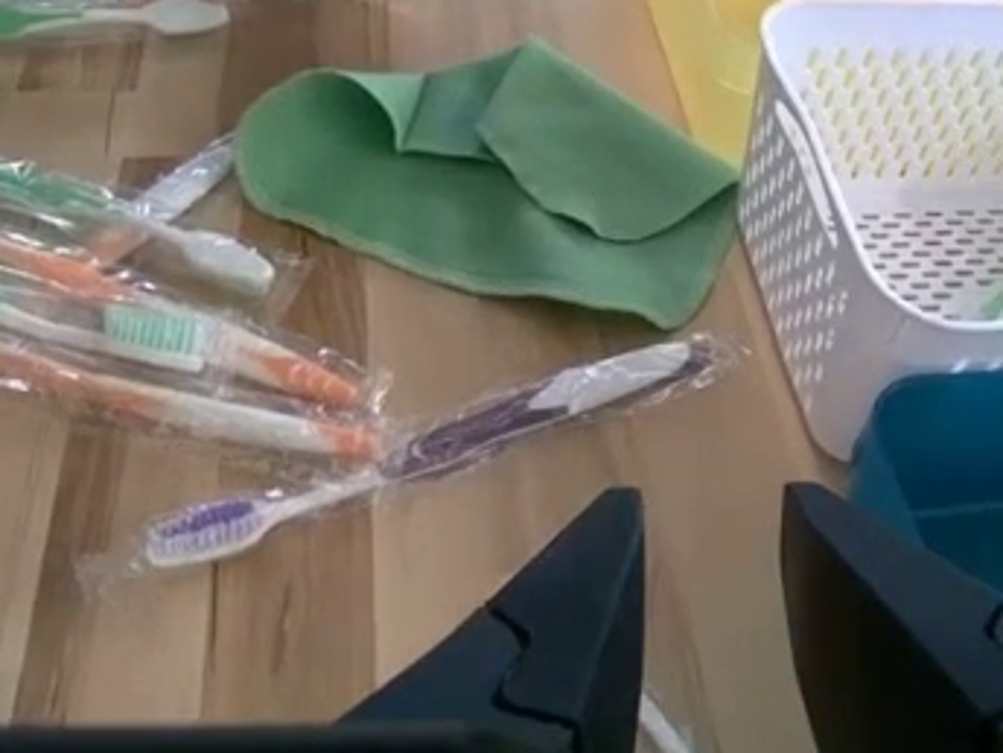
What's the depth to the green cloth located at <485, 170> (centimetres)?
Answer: Roughly 36.3 cm.
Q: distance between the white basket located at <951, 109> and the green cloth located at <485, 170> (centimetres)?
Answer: Roughly 18.2 cm.
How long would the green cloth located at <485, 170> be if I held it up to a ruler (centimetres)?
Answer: Roughly 17.4 cm.
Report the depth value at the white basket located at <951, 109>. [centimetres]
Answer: Roughly 36.7 cm.
